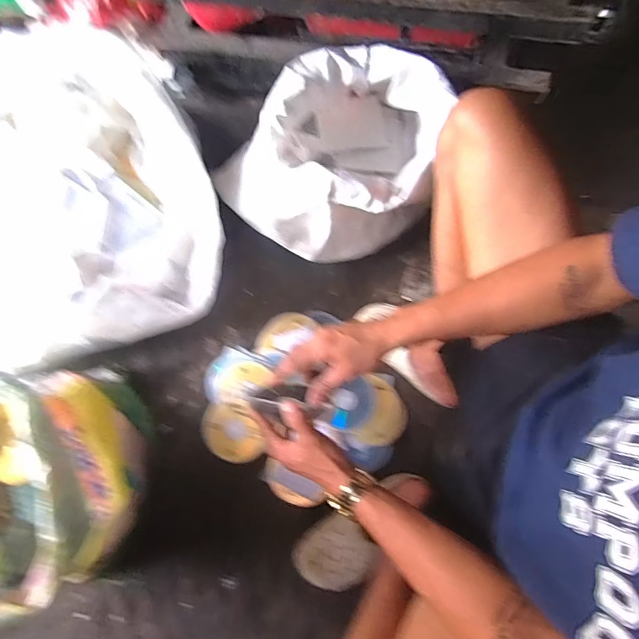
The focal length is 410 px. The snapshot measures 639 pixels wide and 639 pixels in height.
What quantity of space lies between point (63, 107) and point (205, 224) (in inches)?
12.89

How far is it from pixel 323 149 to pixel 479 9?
0.33m

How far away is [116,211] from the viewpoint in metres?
0.70

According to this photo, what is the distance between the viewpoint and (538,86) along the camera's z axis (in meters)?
0.72

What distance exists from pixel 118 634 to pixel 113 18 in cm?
114.8

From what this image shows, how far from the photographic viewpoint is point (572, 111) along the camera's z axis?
3.062ft

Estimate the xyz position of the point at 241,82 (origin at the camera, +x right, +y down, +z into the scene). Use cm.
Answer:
(-17.8, -54.0, 93.3)

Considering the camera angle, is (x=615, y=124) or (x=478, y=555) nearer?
(x=478, y=555)

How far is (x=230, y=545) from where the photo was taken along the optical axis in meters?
0.76

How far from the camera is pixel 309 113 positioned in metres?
0.80

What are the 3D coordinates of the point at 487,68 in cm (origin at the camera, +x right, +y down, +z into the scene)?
(29.9, -44.7, 73.7)

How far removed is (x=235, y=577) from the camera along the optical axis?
0.75m

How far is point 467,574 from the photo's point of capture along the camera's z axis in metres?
0.41

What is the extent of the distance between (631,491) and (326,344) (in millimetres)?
319

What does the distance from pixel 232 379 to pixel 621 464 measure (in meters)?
0.65

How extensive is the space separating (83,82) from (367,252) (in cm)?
64.1

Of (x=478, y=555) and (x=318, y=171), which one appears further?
(x=318, y=171)

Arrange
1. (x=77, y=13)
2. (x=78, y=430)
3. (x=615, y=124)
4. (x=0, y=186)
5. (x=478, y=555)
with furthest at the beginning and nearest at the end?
(x=615, y=124), (x=77, y=13), (x=0, y=186), (x=78, y=430), (x=478, y=555)

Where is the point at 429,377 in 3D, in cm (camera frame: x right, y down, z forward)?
(19.5, 10.3, 73.8)

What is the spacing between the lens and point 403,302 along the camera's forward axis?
879 millimetres

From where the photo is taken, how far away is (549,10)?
602 mm

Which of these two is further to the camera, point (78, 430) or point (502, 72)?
point (502, 72)

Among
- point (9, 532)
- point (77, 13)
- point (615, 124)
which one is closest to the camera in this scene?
point (9, 532)
